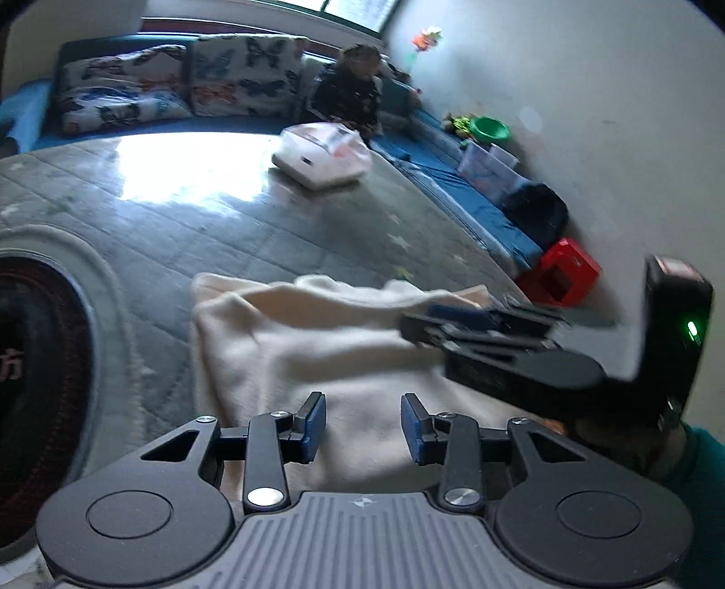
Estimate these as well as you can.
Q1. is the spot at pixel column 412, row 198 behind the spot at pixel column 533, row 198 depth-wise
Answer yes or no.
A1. No

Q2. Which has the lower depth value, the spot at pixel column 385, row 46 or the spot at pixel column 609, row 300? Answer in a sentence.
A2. Of the spot at pixel column 385, row 46 and the spot at pixel column 609, row 300, nearest the camera position is the spot at pixel column 609, row 300.

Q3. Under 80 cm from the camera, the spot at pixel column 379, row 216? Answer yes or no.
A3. Yes

